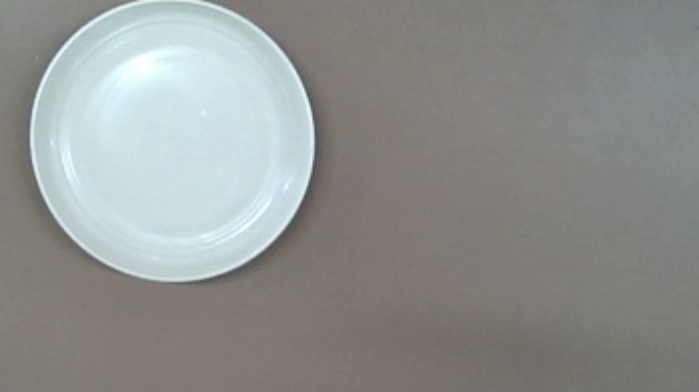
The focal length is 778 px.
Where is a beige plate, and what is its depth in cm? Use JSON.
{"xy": [172, 142], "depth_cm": 56.1}
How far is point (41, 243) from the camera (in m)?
0.580
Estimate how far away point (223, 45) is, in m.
0.543
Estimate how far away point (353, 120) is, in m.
0.565
